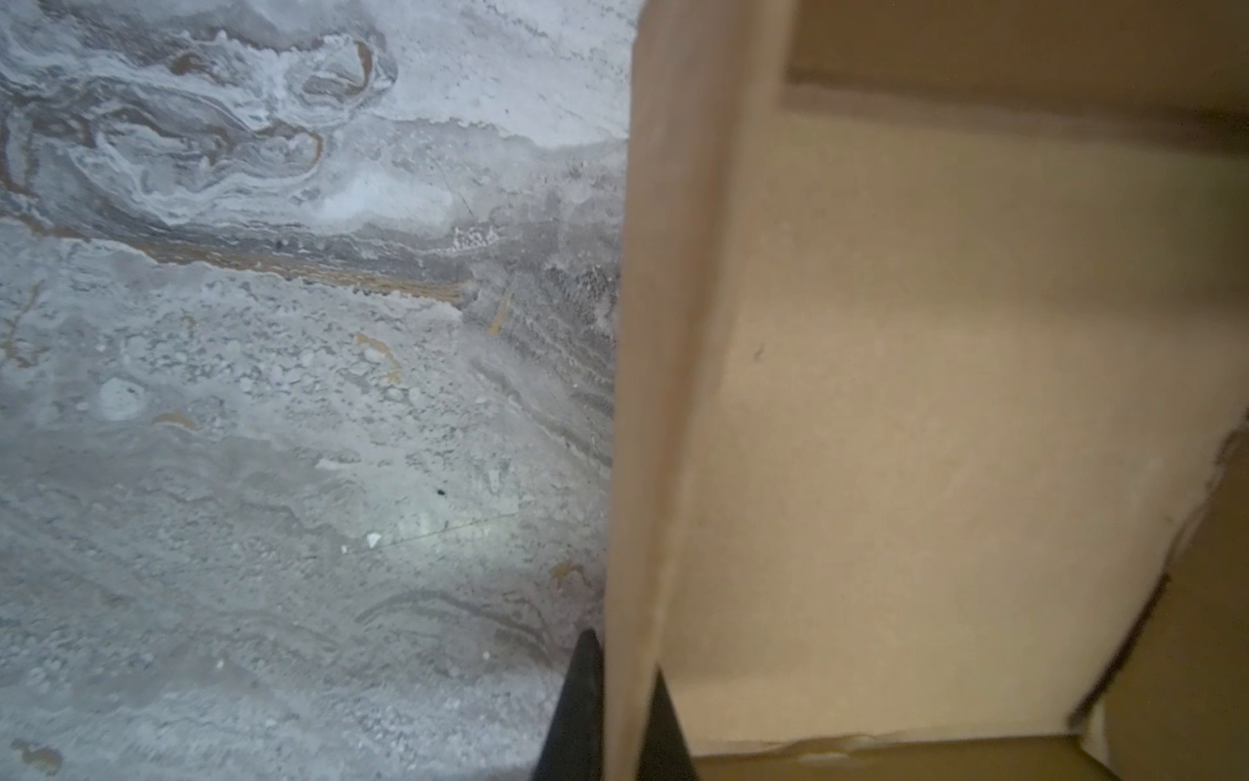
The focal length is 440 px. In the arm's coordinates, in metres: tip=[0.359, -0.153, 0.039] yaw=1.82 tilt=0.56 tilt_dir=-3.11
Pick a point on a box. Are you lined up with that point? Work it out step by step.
Box: at (934, 369)
Where the gripper would land: (602, 602)
Gap right in the picture ≈ 0.095 m
Gap up in the picture ≈ 0.060 m
Picture right, in the arm's axes = (cos(yaw), sin(yaw)) = (cos(1.82), sin(1.82)) = (-0.247, 0.969)
Picture up, in the arm's axes = (-sin(yaw), cos(yaw)) = (-0.969, -0.247)
Move = gap right · picture right + gap up · picture up = 0.095 · (-0.247, 0.969) + 0.060 · (-0.969, -0.247) = (-0.082, 0.077) m
New position = tip + move = (0.359, -0.153) + (-0.082, 0.077) = (0.277, -0.076) m
Length of the move = √((-0.082)² + 0.077²) = 0.112 m
Lined up (within 0.02 m)? 0.112 ≥ 0.02, so no
